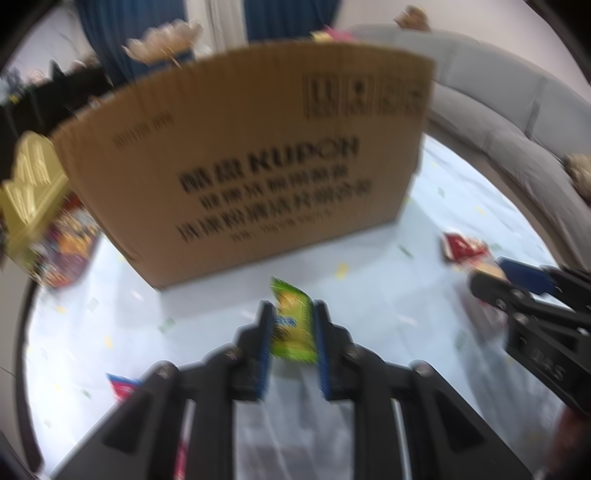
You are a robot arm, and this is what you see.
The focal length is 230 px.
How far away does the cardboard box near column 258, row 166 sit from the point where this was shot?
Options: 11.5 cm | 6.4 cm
11.5 cm

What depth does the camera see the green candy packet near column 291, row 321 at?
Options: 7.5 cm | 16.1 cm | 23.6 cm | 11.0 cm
11.0 cm

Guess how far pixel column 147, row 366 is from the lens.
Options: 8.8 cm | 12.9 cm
12.9 cm

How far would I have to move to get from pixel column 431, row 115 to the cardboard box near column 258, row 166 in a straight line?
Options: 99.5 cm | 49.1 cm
99.5 cm

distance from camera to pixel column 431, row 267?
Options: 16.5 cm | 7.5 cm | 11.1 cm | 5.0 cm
16.5 cm

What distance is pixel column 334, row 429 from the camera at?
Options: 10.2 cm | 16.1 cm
10.2 cm

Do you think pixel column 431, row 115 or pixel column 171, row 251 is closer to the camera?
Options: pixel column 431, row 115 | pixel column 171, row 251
pixel column 171, row 251

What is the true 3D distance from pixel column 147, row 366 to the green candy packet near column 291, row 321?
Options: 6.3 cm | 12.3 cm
12.3 cm

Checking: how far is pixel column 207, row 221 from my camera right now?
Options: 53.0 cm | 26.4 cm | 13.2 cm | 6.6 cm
13.2 cm

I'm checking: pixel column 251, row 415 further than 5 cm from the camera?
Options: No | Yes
Yes

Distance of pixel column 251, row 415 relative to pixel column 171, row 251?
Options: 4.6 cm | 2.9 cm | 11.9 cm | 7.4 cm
11.9 cm

